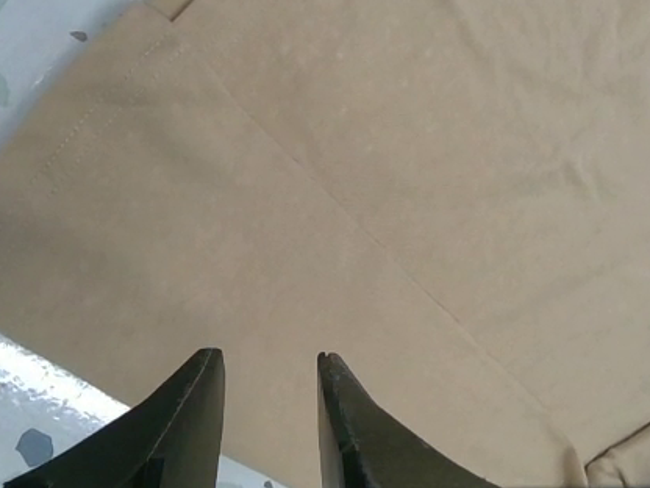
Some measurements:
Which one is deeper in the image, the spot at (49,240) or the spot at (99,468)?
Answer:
The spot at (49,240).
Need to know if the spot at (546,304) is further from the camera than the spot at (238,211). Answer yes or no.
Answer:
Yes.
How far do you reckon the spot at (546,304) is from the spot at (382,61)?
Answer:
0.179 meters.
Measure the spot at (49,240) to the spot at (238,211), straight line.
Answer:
0.071 meters.
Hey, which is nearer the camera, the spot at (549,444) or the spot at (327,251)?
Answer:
The spot at (327,251).
